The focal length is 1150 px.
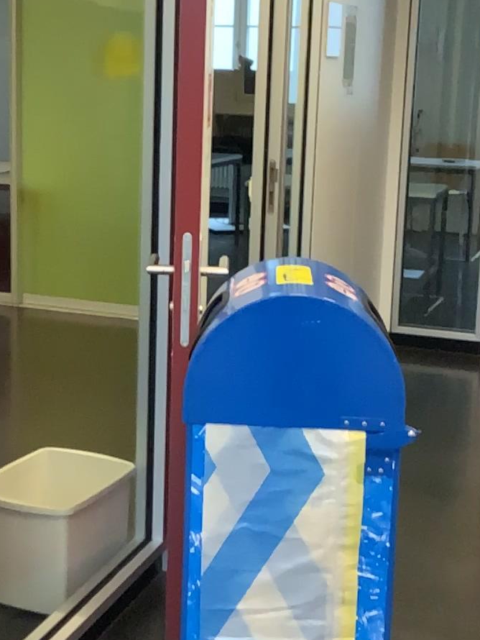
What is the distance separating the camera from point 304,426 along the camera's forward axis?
1.94 meters

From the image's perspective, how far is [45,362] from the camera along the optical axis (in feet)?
9.88

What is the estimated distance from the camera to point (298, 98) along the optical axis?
4468 millimetres

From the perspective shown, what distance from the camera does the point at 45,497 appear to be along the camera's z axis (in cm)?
272

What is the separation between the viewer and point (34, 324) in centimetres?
296

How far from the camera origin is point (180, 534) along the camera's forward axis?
205 cm

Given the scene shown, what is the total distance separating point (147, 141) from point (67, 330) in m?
0.55

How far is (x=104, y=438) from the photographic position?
3203 millimetres

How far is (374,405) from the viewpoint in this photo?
6.29 feet

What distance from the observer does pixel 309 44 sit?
14.5 ft

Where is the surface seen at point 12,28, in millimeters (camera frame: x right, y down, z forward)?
(-569, -731, 2838)

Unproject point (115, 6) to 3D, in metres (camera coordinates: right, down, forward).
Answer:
(-0.32, -0.81, 2.95)

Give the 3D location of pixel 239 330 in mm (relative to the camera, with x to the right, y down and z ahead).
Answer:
(-1, 16, 1919)
